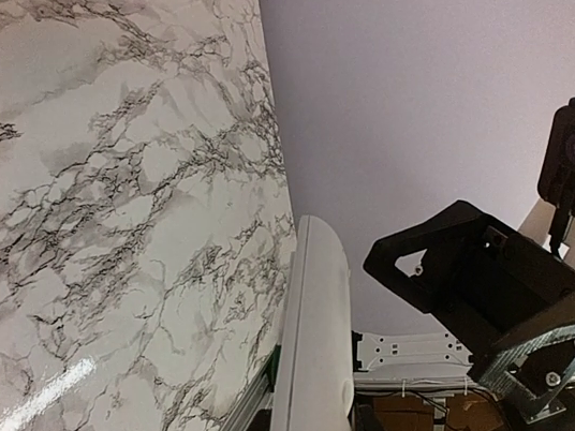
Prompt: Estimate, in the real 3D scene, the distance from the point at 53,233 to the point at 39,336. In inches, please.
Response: 3.1 in

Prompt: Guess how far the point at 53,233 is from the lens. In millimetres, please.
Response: 243 mm

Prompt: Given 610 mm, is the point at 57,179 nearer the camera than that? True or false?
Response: True

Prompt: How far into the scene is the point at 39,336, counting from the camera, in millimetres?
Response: 215 mm

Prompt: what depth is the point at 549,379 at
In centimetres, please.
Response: 11.8 cm

